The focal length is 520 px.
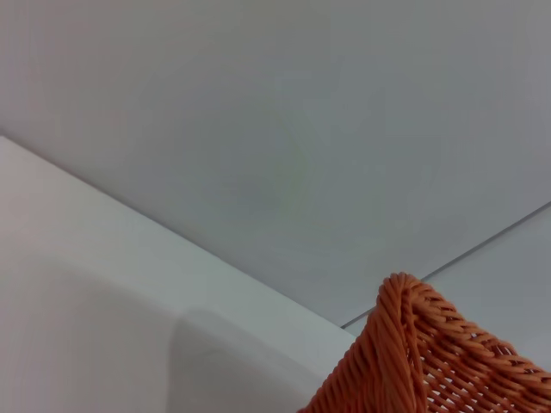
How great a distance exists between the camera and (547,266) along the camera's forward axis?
447 millimetres

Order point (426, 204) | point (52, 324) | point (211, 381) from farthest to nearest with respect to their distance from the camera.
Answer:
point (426, 204), point (211, 381), point (52, 324)

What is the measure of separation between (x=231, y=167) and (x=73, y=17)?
0.378 feet

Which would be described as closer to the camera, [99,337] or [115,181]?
[99,337]

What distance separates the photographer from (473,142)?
330 mm

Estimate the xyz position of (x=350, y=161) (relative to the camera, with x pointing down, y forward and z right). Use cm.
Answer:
(-2.9, 32.3, 5.0)

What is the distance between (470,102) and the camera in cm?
30.7

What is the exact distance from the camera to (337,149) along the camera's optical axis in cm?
31.4

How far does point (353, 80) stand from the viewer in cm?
28.2

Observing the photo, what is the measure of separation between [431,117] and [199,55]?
0.142 metres

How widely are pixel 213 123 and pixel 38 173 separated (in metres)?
0.094

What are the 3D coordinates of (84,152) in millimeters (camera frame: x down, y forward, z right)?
(-30, 284, -99)

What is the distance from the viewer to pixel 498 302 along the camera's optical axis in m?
0.476

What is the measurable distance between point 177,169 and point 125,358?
0.111 metres

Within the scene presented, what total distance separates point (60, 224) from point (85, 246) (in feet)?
0.053

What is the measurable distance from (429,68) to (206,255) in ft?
0.595

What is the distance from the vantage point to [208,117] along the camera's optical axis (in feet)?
0.924

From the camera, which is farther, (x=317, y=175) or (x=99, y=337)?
(x=317, y=175)

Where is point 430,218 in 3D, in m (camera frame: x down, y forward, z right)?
(0.007, 0.376, 0.115)

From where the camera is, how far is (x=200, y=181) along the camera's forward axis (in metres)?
0.312

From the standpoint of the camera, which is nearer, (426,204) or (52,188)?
(52,188)

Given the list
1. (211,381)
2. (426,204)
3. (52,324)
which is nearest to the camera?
(52,324)

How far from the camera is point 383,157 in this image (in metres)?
0.325
